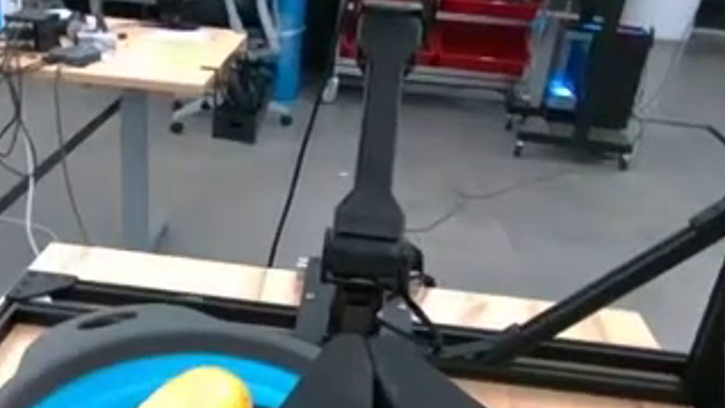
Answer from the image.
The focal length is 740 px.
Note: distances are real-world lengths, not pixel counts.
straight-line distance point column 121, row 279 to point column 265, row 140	308 centimeters
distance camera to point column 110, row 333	37 centimeters
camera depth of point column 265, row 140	391 centimeters
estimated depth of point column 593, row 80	405 centimeters
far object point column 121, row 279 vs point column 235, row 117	Point column 235, row 117
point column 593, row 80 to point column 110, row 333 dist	397 centimeters
